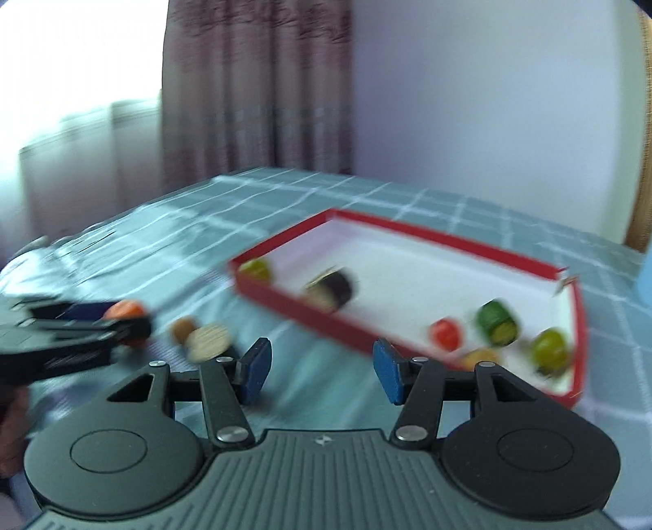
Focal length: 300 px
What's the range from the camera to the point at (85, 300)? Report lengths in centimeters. Estimated at 27.5 cm.
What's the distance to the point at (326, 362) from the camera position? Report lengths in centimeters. 22.1 cm, roughly.
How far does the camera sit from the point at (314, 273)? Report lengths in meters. 0.327 m from the camera.
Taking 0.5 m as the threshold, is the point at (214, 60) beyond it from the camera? Yes
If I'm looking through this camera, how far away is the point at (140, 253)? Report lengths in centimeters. Estimated at 37.6 cm.
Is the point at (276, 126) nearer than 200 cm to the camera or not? Yes
